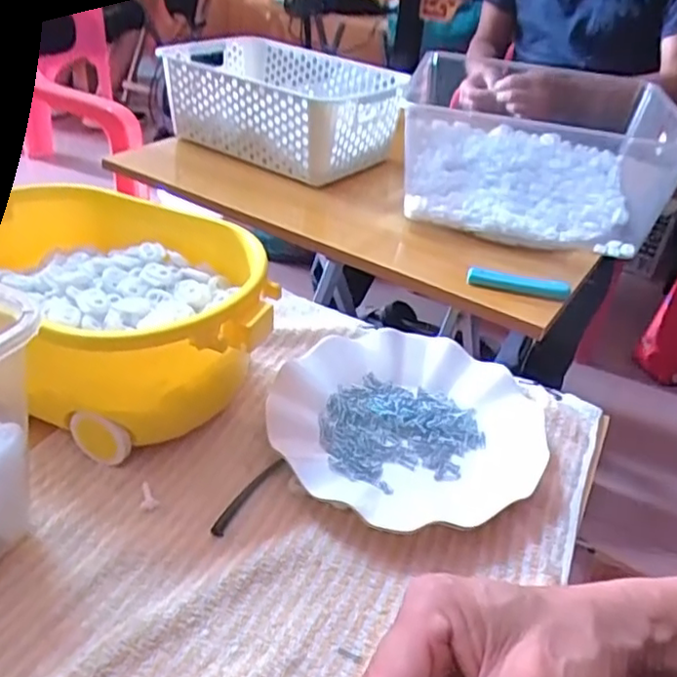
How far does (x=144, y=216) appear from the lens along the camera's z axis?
1.566 ft

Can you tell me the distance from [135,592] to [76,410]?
0.112m

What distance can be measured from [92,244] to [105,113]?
24.89 inches

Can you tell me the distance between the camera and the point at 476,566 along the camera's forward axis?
1.188 feet

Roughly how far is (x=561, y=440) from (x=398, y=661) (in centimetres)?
26.2

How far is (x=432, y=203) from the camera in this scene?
0.724 metres

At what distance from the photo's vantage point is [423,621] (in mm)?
248

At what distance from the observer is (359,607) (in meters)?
0.340

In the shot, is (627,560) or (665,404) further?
(665,404)

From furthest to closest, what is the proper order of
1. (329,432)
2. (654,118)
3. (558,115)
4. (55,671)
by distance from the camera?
(558,115) > (654,118) > (329,432) > (55,671)

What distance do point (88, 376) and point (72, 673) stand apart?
147mm

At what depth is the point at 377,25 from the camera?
5.987 feet

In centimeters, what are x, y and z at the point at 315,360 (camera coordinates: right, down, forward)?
(-1.7, 1.6, 47.5)

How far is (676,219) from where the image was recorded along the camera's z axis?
1705mm

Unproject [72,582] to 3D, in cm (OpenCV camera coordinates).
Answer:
(-13.6, 12.5, 33.0)

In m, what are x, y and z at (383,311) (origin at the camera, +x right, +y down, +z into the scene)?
(0.098, -0.058, 1.395)

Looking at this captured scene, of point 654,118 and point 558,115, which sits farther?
point 558,115

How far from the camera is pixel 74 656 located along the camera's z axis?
0.301 m

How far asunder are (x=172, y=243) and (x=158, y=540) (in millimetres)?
224

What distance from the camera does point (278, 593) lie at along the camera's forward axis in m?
0.341

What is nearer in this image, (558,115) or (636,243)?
(636,243)

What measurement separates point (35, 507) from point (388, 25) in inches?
69.25

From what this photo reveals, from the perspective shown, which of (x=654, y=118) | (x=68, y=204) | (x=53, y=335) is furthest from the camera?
(x=654, y=118)
